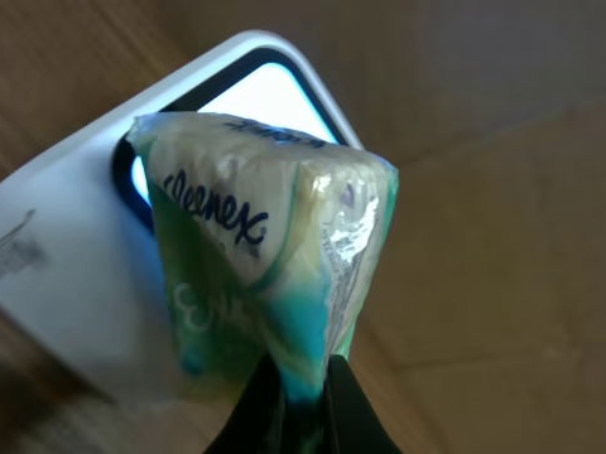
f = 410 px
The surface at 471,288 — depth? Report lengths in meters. 0.250
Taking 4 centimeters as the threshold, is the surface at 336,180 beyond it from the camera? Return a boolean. True
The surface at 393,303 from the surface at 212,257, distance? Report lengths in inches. 9.0
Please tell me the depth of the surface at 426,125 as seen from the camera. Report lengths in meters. 0.210
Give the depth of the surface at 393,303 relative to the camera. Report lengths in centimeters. 28.9
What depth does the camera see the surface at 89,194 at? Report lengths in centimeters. 11.2
